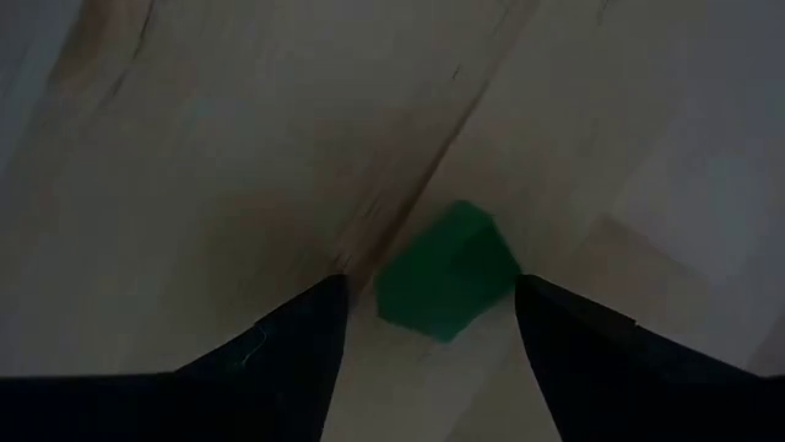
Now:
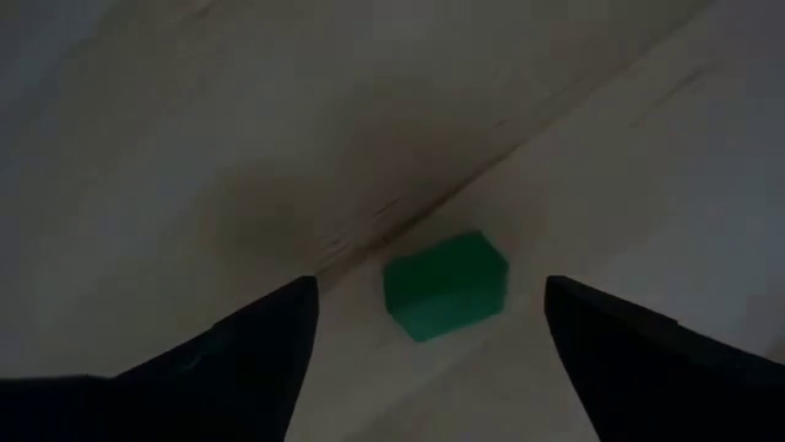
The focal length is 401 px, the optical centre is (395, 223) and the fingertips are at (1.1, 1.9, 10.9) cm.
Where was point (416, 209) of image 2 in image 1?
[411, 187]
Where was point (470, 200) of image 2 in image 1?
[457, 164]
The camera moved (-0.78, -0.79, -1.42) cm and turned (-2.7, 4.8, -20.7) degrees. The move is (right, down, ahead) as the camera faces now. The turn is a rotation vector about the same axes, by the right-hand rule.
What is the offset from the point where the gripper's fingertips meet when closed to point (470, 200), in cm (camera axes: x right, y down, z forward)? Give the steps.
Same point in image 1: (457, 164)
Lens distortion: small
Corrected for the turn = (457, 164) rotated by (2.7, -4.8, 20.7) degrees = (444, 165)
Parallax in y = 165 - 200 = -35 px
Pixels from centre = 165 - 223 = -58 px
Depth = (focal length * move down - pixels from centre * move ahead) / parallax = (401 * (-0.79) - (-58) * (-1.42)) / (-35) = (-316.79 - 82.36) / (-35) = -399.15 / (-35) = 11.4 cm
Right of the camera = (x - centre x) * depth / focal length = (470 - 395) * 11.4 / 401 = 2.1 cm
Down from the camera = (y - centre y) * depth / focal length = (200 - 223) * 11.4 / 401 = -0.7 cm
From the fingertips = (right, down, depth) - fingertips = (2.1, -0.7, 11.4) - (1.1, 1.9, 10.9) = (1.0, -2.6, 0.5) cm
Would closing now pinch that exact spot? no
